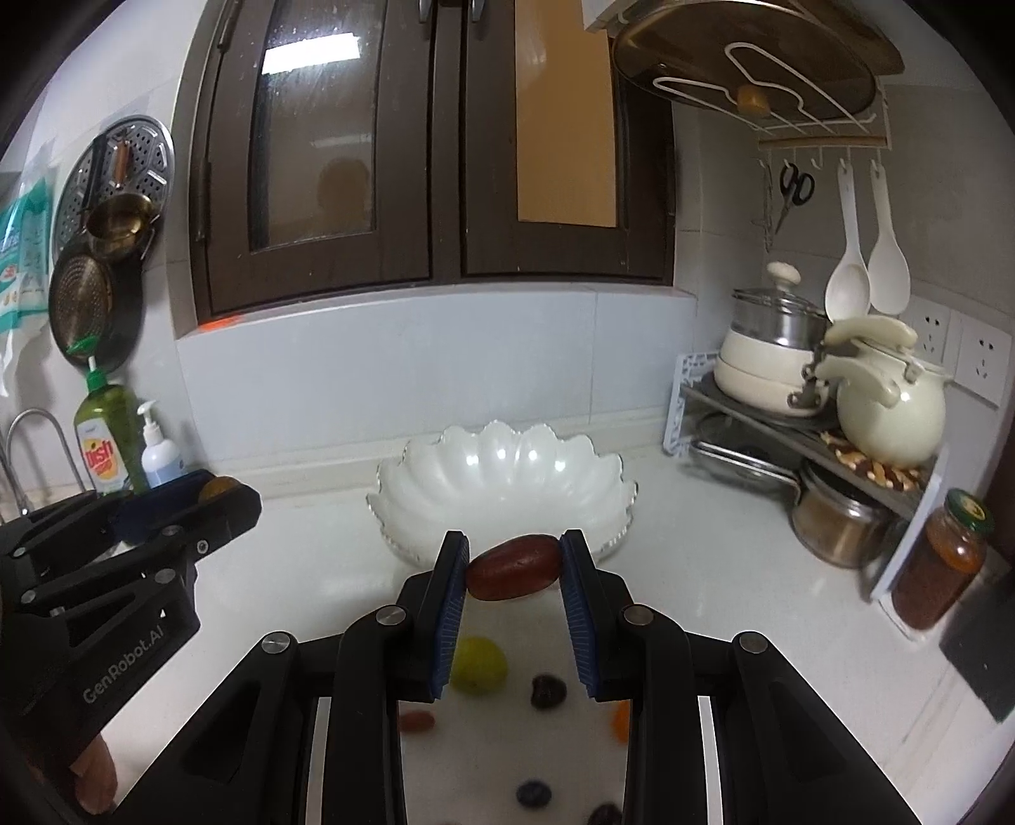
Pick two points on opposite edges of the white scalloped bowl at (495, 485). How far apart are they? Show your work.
Physical size ≈ 28.4 cm
Edges: (366, 499), (636, 487)
Size in the image = √((636 − 366)² + (499 − 487)²) = 270 px
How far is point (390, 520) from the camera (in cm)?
38.8
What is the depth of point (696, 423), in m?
0.575
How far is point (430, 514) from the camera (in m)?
0.447
